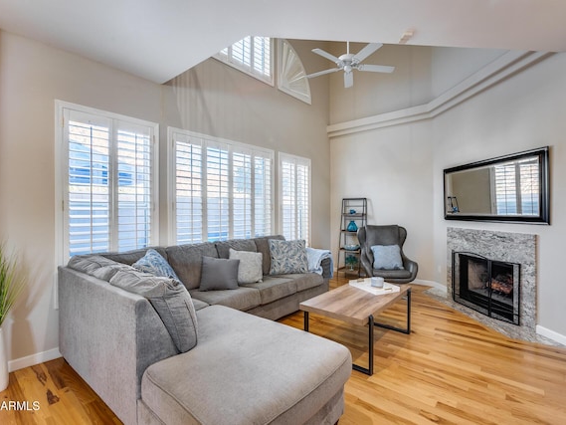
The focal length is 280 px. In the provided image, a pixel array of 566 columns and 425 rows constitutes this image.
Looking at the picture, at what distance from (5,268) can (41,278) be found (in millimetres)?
263

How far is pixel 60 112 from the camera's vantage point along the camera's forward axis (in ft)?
8.76

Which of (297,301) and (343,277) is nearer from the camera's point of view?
(297,301)

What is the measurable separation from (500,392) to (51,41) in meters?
4.68

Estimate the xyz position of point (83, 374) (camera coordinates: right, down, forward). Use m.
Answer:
(-1.45, 1.18, 2.09)

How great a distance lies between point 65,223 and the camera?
268cm

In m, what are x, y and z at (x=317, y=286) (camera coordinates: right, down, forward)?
(0.47, 1.00, 3.86)

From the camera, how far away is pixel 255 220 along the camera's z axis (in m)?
4.55

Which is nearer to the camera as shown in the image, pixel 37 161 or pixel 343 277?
pixel 37 161

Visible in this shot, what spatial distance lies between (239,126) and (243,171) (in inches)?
26.6

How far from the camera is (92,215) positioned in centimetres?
282

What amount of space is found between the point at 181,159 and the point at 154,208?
703 millimetres

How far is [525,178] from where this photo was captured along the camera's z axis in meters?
3.13

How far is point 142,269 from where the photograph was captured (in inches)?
94.8

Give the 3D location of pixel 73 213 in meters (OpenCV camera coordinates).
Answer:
(-1.99, 0.01, 2.72)

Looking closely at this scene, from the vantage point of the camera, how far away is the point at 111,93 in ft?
9.87

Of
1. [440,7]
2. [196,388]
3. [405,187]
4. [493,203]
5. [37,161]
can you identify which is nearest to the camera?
[196,388]

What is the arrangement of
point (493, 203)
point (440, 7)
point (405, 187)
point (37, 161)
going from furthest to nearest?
point (405, 187) → point (493, 203) → point (37, 161) → point (440, 7)

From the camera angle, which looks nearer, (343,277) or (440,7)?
(440,7)

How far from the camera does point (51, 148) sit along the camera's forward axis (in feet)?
8.62

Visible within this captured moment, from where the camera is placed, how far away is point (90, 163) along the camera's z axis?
2.82m

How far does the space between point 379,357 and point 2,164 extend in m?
3.65

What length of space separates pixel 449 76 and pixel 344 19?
123 inches
